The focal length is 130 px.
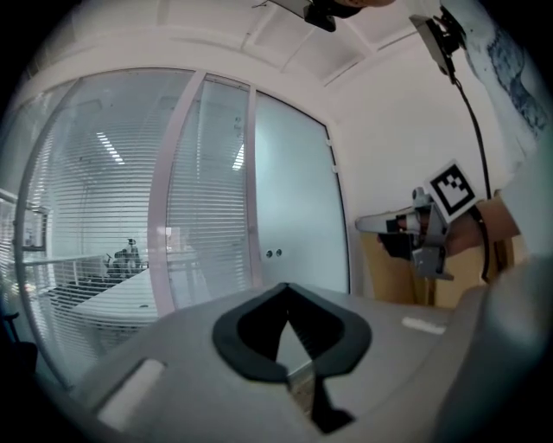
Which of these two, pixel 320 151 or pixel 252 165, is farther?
pixel 320 151

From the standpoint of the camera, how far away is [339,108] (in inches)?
53.38

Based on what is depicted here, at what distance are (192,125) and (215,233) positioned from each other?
1.911 feet

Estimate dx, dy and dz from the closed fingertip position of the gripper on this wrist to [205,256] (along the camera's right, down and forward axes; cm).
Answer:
(-33.1, 10.0, 39.7)

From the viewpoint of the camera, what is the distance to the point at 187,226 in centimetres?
48.4

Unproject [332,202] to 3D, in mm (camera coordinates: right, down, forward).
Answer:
(448, -164, 1077)

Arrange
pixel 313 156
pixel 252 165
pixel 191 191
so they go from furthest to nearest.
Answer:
pixel 313 156 → pixel 252 165 → pixel 191 191

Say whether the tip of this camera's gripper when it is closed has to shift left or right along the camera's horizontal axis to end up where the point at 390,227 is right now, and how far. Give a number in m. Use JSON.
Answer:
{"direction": "right", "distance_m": 0.161}

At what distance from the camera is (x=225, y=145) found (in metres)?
0.611

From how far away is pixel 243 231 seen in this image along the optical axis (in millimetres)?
616

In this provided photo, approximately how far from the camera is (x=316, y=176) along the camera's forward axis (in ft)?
3.316

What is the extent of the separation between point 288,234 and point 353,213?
81.7cm

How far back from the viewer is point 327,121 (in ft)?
4.113

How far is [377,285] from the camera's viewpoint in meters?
0.804

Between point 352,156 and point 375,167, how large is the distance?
30.1 cm

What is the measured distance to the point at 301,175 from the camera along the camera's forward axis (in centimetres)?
91.5

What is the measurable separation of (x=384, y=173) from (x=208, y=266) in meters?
1.512

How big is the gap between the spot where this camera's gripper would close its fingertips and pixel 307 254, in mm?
774

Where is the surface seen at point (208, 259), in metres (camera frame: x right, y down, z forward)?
(-0.311, 0.166, 0.513)

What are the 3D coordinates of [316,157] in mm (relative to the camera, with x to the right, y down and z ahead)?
(318, -561, 1055)

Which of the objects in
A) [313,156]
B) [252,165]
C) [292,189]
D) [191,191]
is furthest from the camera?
[313,156]

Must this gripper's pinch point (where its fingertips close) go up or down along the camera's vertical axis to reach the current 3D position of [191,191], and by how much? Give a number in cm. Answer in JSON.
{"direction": "up", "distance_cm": 18.3}

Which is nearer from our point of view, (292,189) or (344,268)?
(292,189)

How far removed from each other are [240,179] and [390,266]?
3.686ft

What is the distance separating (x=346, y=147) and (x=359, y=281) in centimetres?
145.7

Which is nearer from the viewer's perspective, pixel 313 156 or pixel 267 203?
pixel 267 203

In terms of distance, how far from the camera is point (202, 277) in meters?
0.486
